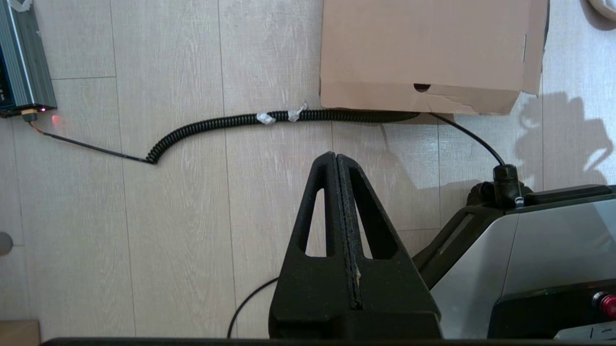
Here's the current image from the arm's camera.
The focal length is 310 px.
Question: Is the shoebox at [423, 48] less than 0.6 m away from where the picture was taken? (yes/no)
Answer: Yes.

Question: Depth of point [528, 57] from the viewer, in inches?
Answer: 18.8 in.

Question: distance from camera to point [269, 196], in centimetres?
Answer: 61.3 cm.

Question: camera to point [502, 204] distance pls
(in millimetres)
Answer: 389 mm.

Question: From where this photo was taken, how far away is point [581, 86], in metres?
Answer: 0.595 m.

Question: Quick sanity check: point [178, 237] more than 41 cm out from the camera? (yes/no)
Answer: Yes.

